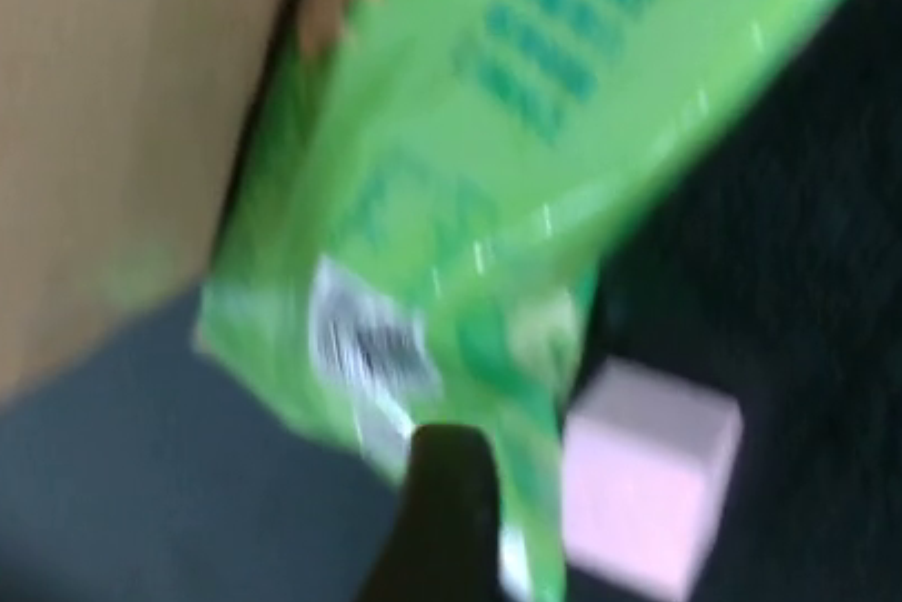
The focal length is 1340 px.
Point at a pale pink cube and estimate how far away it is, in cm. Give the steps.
Position in the image: (652, 440)
Opposite edges: (608, 577), (675, 377)
Size in the image = √((675 − 608)² + (577 − 377)²) = 211 px
Physical size ≈ 5.4 cm
Depth = focal length × physical size ÷ size in the image = 1340 × 5.4 ÷ 211 = 34.3 cm
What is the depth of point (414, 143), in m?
0.30
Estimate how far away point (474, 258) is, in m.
0.30
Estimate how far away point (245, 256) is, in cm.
35.6
